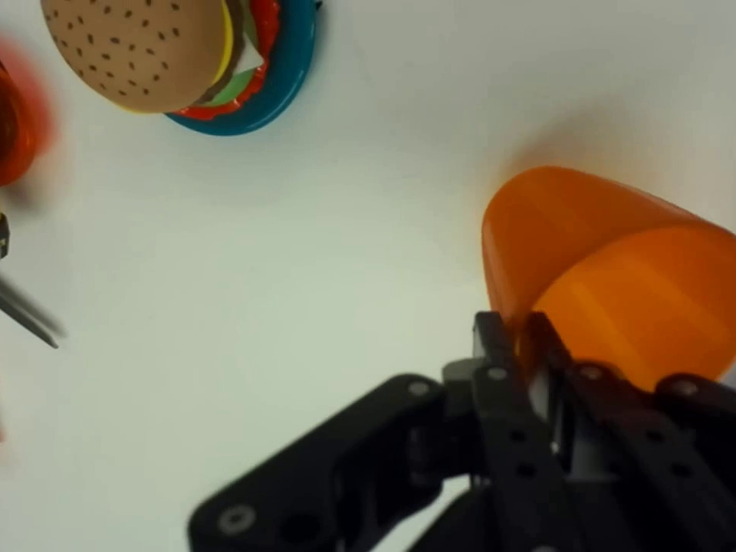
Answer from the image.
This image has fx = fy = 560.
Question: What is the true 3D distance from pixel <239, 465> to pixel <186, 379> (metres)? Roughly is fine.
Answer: roughly 0.07 metres

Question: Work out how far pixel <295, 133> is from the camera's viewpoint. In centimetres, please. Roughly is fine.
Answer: 25 centimetres, roughly.

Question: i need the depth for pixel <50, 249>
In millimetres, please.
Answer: Estimated at 322 millimetres.

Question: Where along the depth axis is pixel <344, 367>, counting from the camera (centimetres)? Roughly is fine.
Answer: Around 30 centimetres.

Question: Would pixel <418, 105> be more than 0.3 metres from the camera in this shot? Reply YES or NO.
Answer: NO

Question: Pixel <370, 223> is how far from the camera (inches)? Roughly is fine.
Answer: 10 inches or so.

